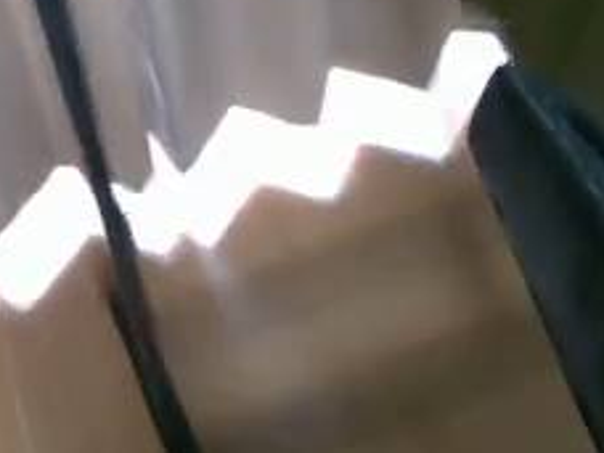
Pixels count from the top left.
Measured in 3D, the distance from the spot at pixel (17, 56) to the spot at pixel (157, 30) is 15 centimetres.
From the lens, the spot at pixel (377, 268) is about 107 centimetres away.
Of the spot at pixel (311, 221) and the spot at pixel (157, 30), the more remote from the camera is the spot at pixel (311, 221).
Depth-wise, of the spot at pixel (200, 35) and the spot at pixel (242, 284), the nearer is the spot at pixel (200, 35).
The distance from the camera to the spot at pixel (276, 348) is 102 centimetres.
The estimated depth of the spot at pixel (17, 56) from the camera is 83 centimetres.
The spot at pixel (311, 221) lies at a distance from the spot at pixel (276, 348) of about 17 centimetres.
